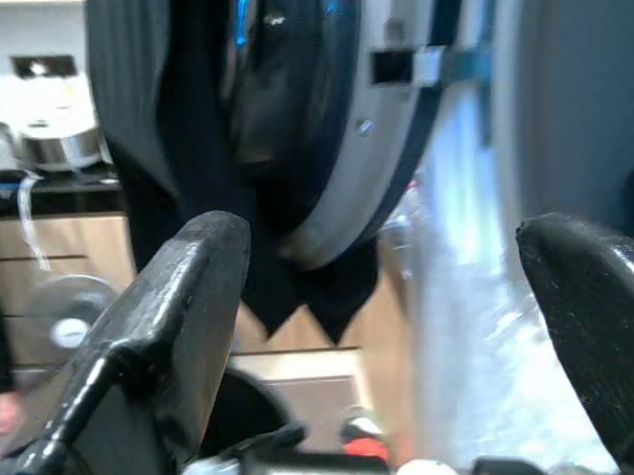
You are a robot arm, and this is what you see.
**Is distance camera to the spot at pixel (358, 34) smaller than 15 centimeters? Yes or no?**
no

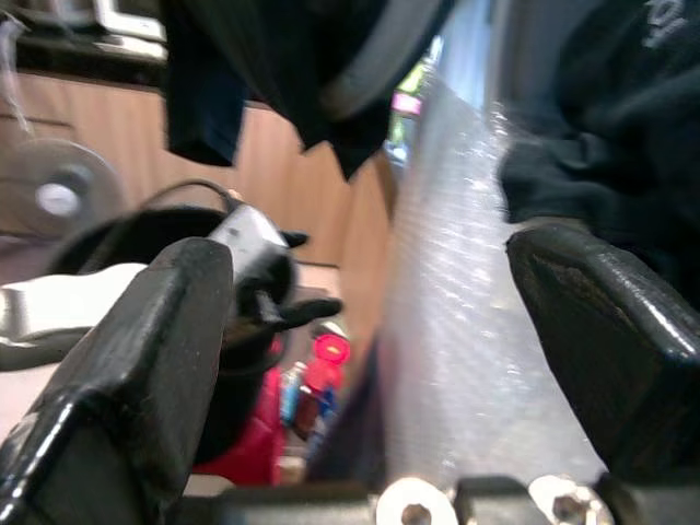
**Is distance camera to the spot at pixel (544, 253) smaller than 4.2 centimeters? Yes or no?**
no

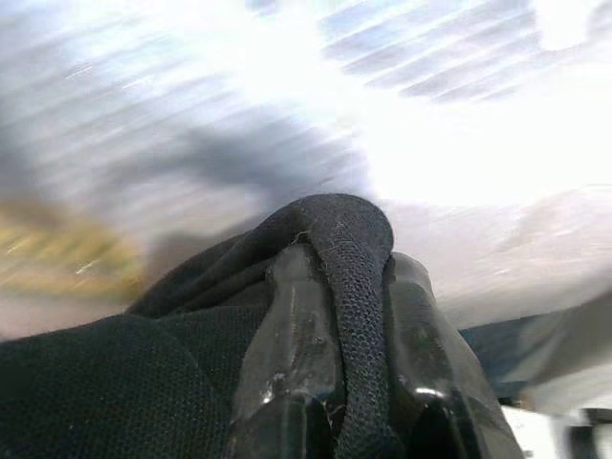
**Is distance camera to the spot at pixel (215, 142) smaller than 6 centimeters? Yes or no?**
no

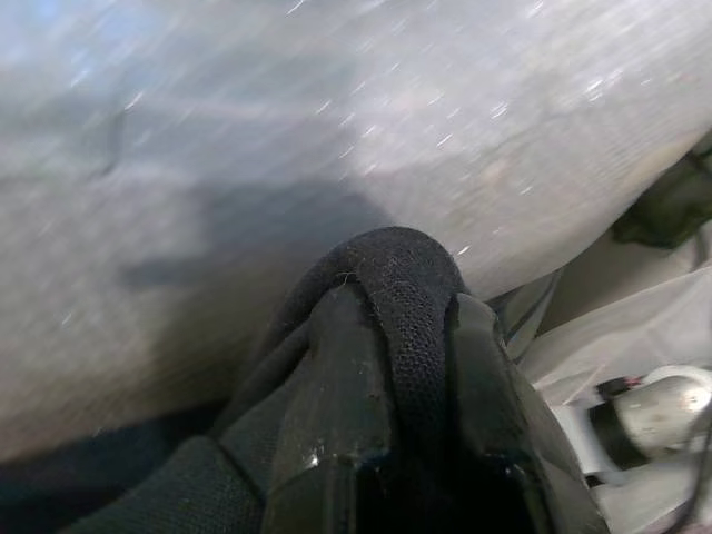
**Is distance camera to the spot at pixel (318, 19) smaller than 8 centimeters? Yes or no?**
no

